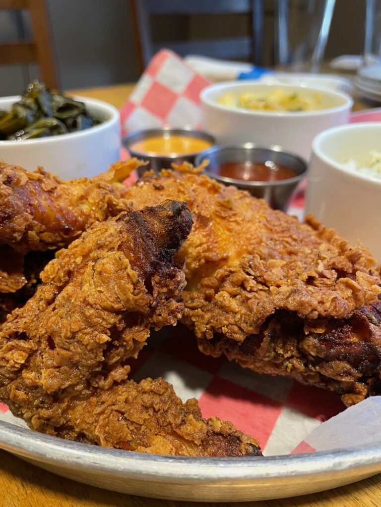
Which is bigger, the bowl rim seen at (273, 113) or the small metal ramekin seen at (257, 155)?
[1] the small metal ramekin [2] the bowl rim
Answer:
[2]
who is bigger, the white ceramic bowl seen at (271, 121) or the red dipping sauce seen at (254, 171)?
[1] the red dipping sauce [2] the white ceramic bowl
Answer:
[2]
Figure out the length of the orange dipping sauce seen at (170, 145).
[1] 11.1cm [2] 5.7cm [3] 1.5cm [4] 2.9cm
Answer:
[2]
